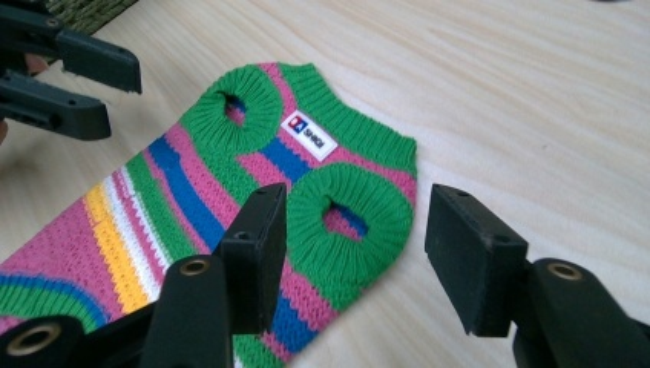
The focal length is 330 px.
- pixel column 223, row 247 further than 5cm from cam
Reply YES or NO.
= YES
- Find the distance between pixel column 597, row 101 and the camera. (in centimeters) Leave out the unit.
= 17.3
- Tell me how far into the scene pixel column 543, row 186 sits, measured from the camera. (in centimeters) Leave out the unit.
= 16.1
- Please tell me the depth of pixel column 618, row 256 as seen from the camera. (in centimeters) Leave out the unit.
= 14.2
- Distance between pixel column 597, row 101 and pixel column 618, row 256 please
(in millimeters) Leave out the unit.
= 82
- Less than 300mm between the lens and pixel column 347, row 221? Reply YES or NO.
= YES
